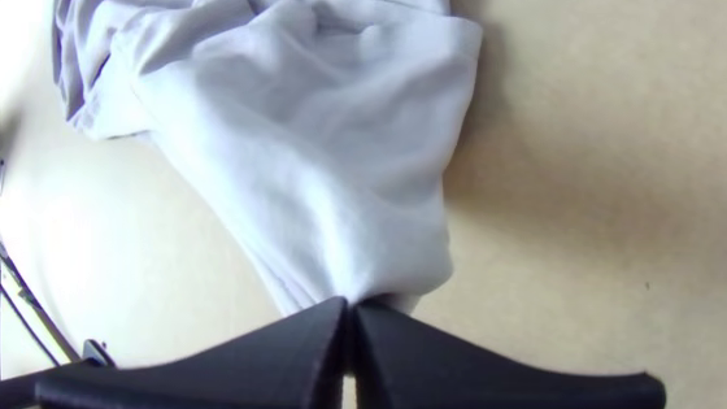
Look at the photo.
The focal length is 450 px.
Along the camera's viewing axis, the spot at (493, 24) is 19.9 centimeters out.
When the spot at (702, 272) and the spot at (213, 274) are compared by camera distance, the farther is the spot at (213, 274).
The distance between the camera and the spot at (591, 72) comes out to 18.2 centimeters.
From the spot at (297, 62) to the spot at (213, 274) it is 15.2 centimeters.
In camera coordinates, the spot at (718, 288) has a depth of 15.7 centimeters.
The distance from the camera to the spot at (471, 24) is 19.2 centimeters.
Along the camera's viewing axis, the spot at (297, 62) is 18.7 centimeters out.
